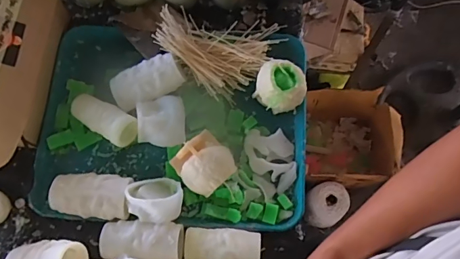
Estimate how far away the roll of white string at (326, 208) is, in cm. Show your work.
Endpoints: (327, 181), (327, 227)
Actual size: about 13.9 cm
Size in pixels = 227 - 181 = 46 px
Focal length: about 420 px
Distance = focal length * actual size / size in pixels = 420 * 13.9 / 46 = 126.9 cm
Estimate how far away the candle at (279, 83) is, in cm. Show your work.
Endpoints: (278, 59), (278, 114)
Actual size: about 8.8 cm
Size in pixels = 114 - 59 = 55 px
Distance = focal length * actual size / size in pixels = 420 * 8.8 / 55 = 67.2 cm
